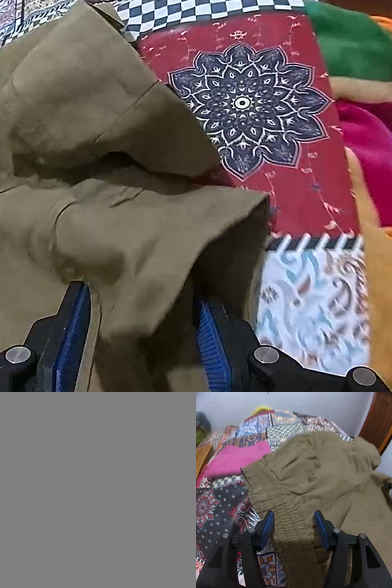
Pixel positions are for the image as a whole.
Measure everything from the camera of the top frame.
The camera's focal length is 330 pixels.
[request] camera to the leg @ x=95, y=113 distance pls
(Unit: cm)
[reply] 13.8
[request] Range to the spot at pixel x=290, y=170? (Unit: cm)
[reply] 19.3
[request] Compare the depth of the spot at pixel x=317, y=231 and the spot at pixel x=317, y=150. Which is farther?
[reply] spot at pixel x=317, y=150
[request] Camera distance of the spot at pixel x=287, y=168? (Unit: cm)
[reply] 19.3
